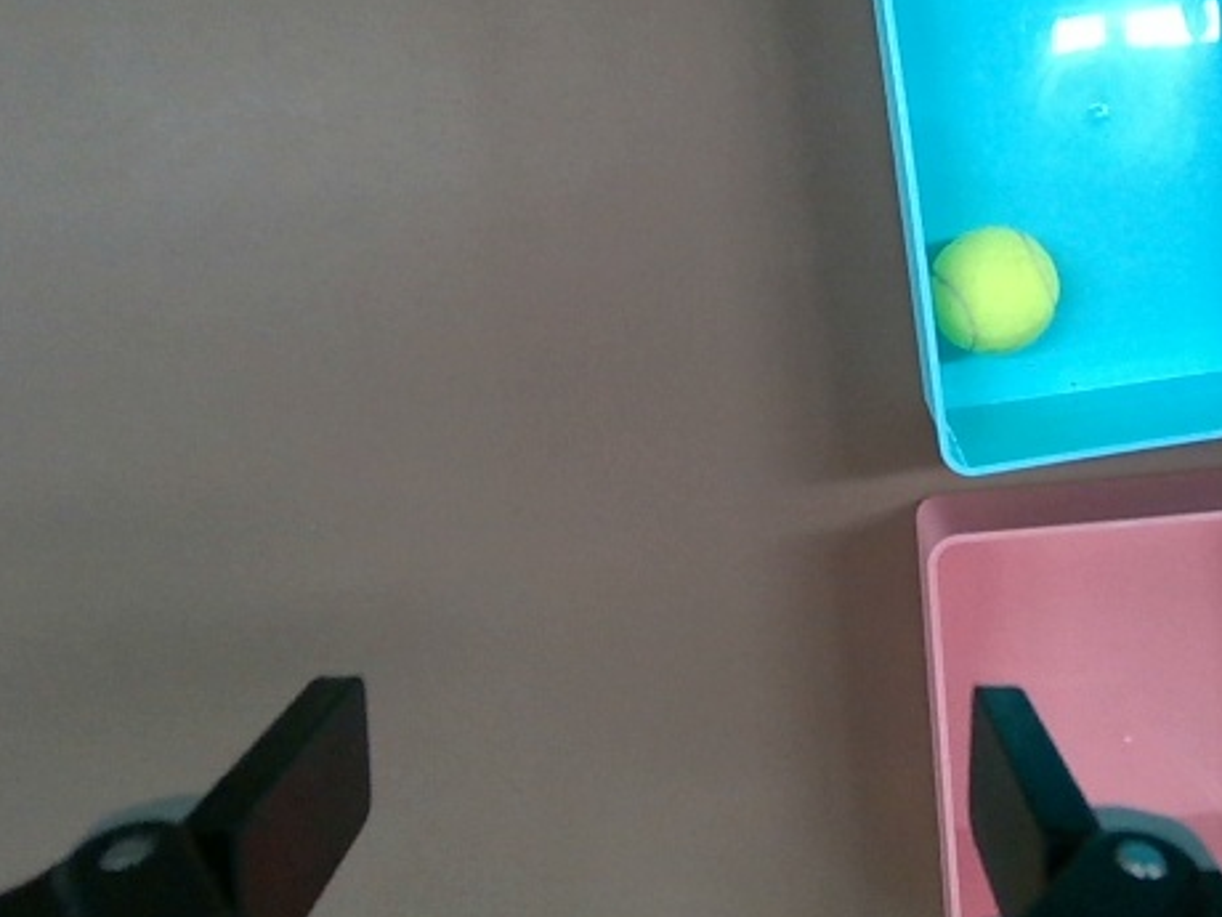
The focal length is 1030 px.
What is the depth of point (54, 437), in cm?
57.7
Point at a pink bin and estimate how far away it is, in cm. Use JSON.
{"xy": [1220, 636], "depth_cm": 58.5}
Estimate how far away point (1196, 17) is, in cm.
54.7
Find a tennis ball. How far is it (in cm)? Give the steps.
Position in the image: (994, 275)
Edge pixels: (996, 227), (996, 352)
Size in pixels = 352 - 227 = 125 px
Real size ~ 6.4 cm
Depth = focal length * real size / size in pixels = 1030 * 6.4 / 125 = 52.7 cm
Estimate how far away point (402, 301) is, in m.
0.567
